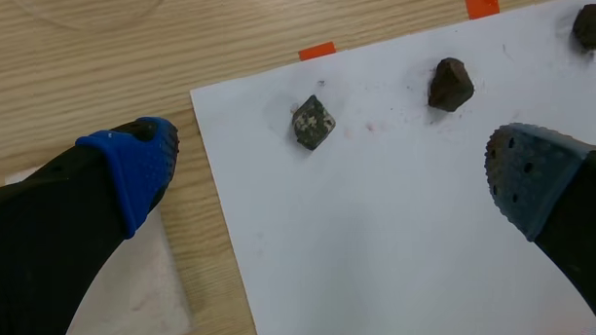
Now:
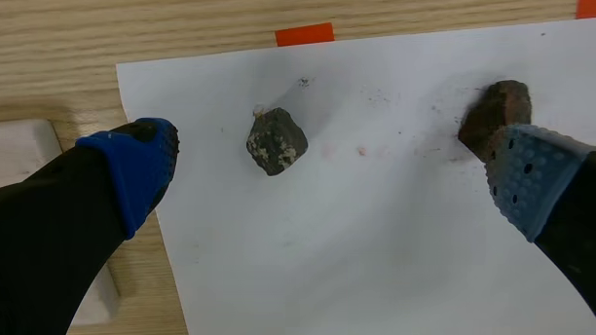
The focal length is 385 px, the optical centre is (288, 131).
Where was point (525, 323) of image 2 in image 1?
[523, 252]
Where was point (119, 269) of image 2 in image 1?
[190, 280]
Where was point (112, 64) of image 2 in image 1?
[187, 91]
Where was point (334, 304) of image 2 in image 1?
[378, 269]
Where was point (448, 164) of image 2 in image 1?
[428, 126]
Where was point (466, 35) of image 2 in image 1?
[414, 38]
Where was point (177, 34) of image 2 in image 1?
[233, 63]
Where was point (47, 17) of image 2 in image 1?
[140, 63]
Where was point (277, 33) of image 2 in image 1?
[299, 53]
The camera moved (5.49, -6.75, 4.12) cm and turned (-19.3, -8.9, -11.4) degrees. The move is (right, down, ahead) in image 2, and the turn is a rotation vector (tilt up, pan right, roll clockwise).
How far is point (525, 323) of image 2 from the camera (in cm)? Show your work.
Match in image 1: (523, 252)
Lens distortion: small
Without the rotation = (523, 252) rotated by (19.3, 8.9, 11.4) degrees = (575, 176)
Shift in y = 176 - 323 = -147 px
Pixels from centre = 176 - 131 = 45 px
Depth = (focal length * move down - pixels from centre * move ahead) / shift = (385 * (-6.75) - 45 * 4.12) / (-147) = (-2598.75 - 185.4) / (-147) = -2784.15 / (-147) = 18.9 cm
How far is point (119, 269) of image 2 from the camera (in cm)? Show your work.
Match in image 1: (190, 280)
Lens distortion: small
Without the rotation = (190, 280) rotated by (19.3, 8.9, 11.4) degrees = (243, 128)
Shift in y = 128 - 269 = -141 px
Pixels from centre = 128 - 131 = -3 px
Depth = (focal length * move down - pixels from centre * move ahead) / shift = (385 * (-6.75) - (-3) * 4.12) / (-141) = (-2598.75 - (-12.36)) / (-141) = -2586.39 / (-141) = 18.3 cm
